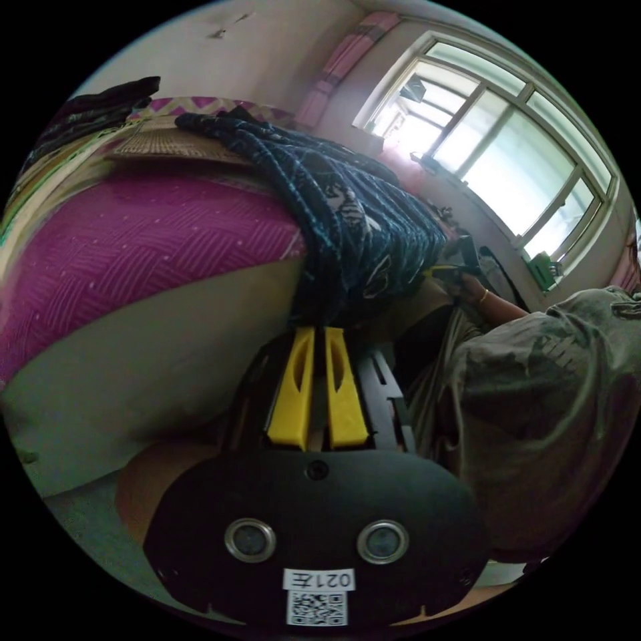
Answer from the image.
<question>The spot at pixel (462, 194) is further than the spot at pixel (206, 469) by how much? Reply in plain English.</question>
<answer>Along the viewing axis, the spot at pixel (462, 194) lies beyond the spot at pixel (206, 469) by 1.17 metres.</answer>
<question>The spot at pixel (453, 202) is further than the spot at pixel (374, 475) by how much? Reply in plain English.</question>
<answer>Along the viewing axis, the spot at pixel (453, 202) lies beyond the spot at pixel (374, 475) by 1.23 metres.</answer>
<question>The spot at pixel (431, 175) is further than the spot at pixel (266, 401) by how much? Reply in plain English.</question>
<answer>Along the viewing axis, the spot at pixel (431, 175) lies beyond the spot at pixel (266, 401) by 1.20 metres.</answer>
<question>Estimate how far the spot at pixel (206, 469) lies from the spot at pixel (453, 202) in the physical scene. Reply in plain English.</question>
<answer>The spot at pixel (206, 469) lies at a distance from the spot at pixel (453, 202) of about 2.12 metres.</answer>
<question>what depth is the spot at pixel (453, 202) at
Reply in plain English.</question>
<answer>The photo places the spot at pixel (453, 202) at a depth of 1.27 metres.</answer>
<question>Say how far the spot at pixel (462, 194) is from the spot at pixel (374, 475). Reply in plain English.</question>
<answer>Taking depth into account, the spot at pixel (462, 194) and the spot at pixel (374, 475) are 2.17 metres apart.</answer>
